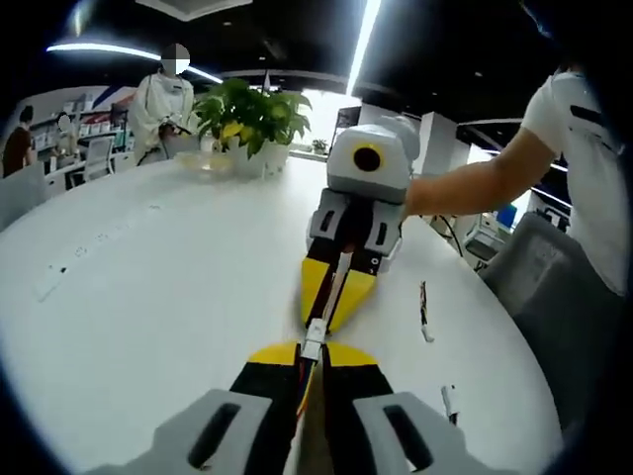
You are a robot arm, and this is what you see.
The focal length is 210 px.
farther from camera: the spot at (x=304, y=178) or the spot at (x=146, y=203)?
The spot at (x=304, y=178)
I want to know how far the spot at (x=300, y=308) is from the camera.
~168 millimetres
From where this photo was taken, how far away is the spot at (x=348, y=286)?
~144 millimetres
